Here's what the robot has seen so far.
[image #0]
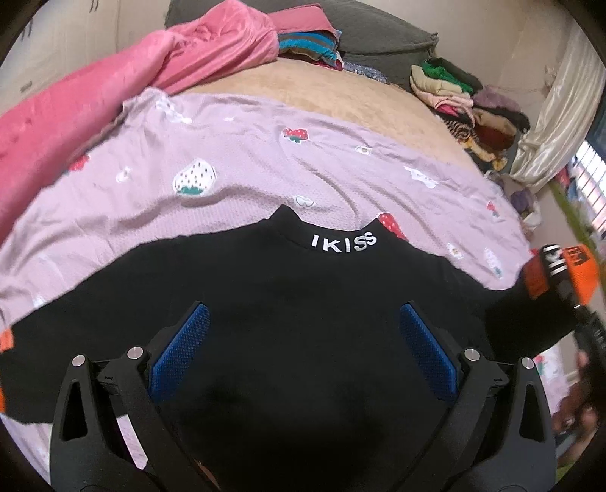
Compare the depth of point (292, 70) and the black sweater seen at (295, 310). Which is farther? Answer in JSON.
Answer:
{"answer": "point (292, 70)"}
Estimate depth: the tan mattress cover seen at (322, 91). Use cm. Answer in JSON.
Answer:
{"answer_cm": 75.3}
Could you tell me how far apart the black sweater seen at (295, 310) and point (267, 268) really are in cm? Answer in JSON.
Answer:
{"answer_cm": 5.2}
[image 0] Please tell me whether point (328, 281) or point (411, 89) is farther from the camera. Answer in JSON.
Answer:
{"answer": "point (411, 89)"}
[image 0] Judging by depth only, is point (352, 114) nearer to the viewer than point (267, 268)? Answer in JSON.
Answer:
{"answer": false}
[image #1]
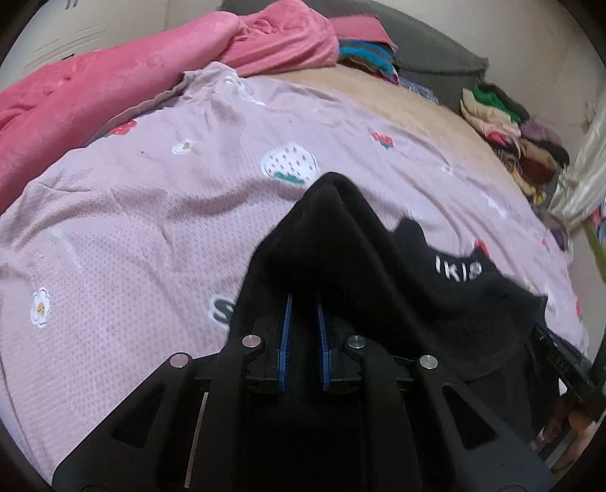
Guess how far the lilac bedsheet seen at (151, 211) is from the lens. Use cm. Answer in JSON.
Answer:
{"answer_cm": 15.6}
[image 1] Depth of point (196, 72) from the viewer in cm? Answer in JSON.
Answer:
{"answer_cm": 33.6}
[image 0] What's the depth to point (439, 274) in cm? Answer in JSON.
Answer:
{"answer_cm": 28.8}
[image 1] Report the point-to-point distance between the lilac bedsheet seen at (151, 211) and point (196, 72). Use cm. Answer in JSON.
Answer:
{"answer_cm": 36.8}
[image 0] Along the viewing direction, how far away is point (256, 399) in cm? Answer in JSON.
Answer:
{"answer_cm": 15.0}
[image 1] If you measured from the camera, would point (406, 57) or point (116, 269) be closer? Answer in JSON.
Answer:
{"answer": "point (116, 269)"}
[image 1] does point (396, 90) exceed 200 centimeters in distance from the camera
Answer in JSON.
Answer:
{"answer": false}
